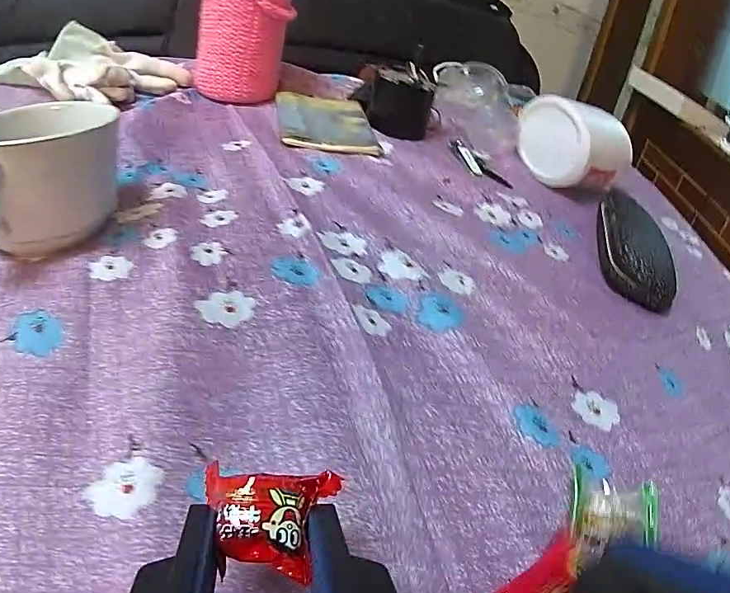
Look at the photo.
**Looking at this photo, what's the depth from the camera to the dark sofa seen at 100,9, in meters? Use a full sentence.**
The distance from the camera to the dark sofa seen at 100,9 is 1.055 m.

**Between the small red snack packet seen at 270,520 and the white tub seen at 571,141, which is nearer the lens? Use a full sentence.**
In the depth comparison of the white tub seen at 571,141 and the small red snack packet seen at 270,520, the closer one is the small red snack packet.

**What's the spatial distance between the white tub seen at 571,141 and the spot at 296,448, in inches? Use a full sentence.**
The distance of the white tub seen at 571,141 from the spot at 296,448 is about 15.3 in.

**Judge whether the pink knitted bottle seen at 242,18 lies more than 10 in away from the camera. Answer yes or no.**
yes

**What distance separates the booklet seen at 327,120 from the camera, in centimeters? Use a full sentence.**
Looking through the camera, the booklet seen at 327,120 is about 42.9 cm away.

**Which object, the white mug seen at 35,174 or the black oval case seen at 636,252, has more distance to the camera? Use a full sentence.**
Of the white mug seen at 35,174 and the black oval case seen at 636,252, the one sitting further away is the black oval case.

